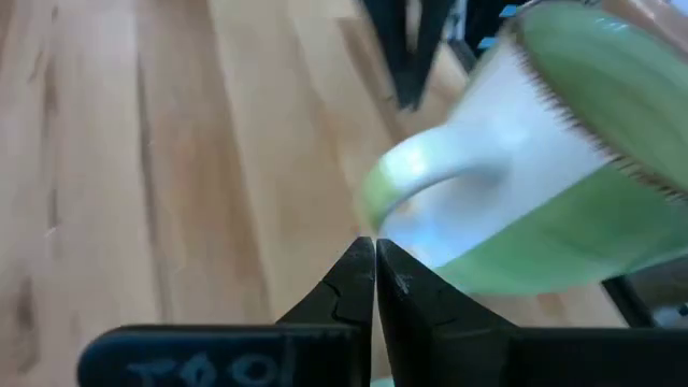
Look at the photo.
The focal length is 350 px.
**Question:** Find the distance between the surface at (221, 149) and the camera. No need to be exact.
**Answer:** 174 mm

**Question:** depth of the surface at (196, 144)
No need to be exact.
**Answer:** 172 mm

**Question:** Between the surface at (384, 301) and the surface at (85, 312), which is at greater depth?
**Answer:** the surface at (85, 312)

